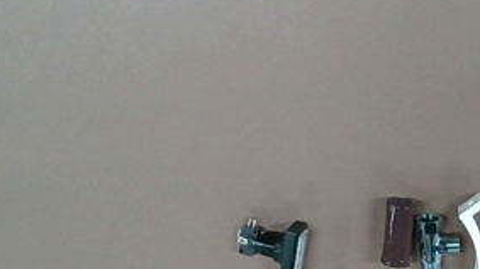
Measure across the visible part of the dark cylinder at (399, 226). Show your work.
Actual size ≈ 6.5 cm
Opposite edges: (395, 267), (402, 198)
Apparent size = √((402 - 395)² + (267 - 198)²) = 69 px
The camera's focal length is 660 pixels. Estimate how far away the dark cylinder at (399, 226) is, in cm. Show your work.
Distance from the camera = focal length × actual size / apparent size = 660 × 6.5 / 69 = 62.2 cm
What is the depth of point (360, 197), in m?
0.628
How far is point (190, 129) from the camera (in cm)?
62.8
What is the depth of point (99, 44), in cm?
61.8
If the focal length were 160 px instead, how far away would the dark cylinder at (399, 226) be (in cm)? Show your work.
Distance from the camera = focal length × actual size / apparent size = 160 × 6.5 / 69 = 15.1 cm
